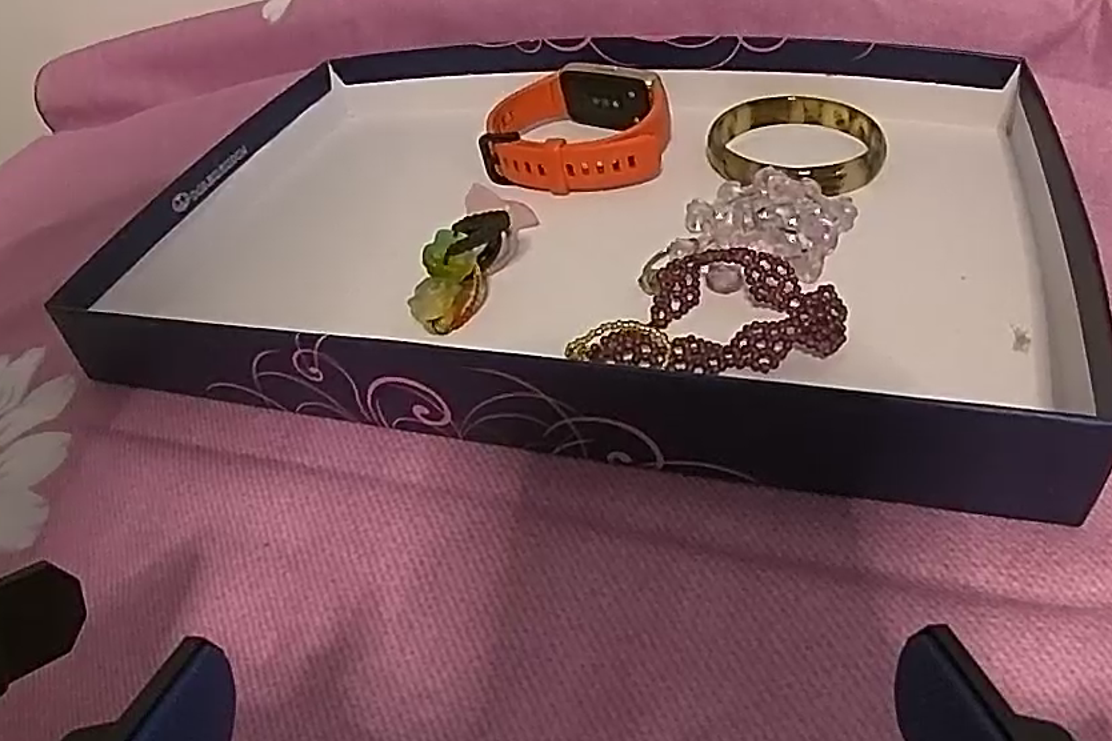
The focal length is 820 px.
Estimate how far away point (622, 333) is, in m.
0.203
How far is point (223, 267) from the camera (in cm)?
27.2
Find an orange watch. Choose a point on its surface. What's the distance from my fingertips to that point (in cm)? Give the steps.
Where the fingertips would meet: at (568, 640), depth ≈ 12.9 cm
Orange watch: at (626, 104), depth ≈ 28.4 cm
Ahead = object depth − fingertip depth = 28.4 − 12.9 = 15.5 cm
Right of the fingertips ≈ 2.2 cm
Down from the fingertips ≈ -15.0 cm
Distance = √(ahead² + right² + down²) = √(15.5² + 2.2² + (-15.0)²) = 21.7 cm
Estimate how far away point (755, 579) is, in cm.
15.5
